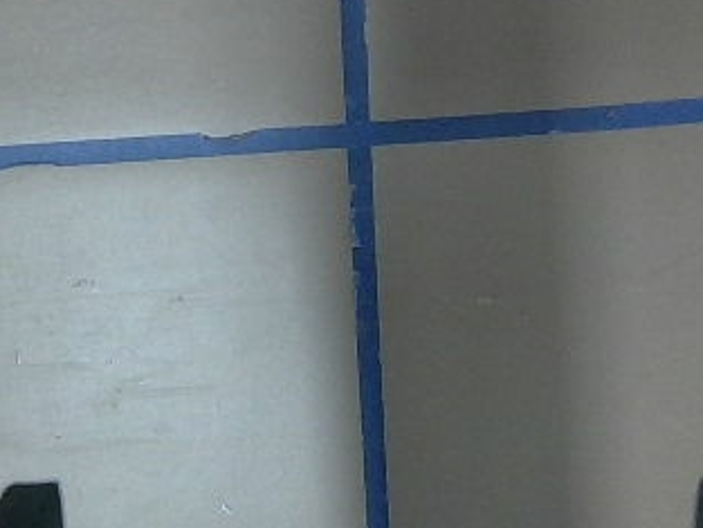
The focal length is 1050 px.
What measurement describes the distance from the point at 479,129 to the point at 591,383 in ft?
0.394

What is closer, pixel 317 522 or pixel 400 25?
pixel 400 25

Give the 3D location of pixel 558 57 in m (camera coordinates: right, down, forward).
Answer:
(0.082, -0.082, 0.422)

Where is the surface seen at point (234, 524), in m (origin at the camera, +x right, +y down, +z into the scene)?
(-0.052, 0.115, 0.465)

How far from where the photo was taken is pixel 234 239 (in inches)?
17.10

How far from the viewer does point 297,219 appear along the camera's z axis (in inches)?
17.06

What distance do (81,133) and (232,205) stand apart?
6.8 centimetres

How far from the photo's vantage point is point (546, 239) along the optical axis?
439 millimetres

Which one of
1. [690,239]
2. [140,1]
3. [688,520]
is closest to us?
[140,1]

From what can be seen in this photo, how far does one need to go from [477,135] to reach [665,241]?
0.091 m

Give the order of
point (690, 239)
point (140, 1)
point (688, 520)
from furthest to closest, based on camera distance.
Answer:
point (688, 520) > point (690, 239) > point (140, 1)

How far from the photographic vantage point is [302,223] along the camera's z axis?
1.423 ft

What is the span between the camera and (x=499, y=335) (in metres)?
0.448

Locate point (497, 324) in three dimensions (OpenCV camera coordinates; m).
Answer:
(0.061, 0.026, 0.447)

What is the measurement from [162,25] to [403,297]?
0.486 feet

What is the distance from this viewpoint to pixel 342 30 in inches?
16.37

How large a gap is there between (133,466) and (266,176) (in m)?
0.141

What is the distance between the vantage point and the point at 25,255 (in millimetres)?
432

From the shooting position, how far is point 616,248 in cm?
44.1

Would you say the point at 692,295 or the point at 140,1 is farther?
the point at 692,295

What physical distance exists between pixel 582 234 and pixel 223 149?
15.2 cm

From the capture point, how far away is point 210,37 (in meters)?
0.415

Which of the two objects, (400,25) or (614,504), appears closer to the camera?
(400,25)
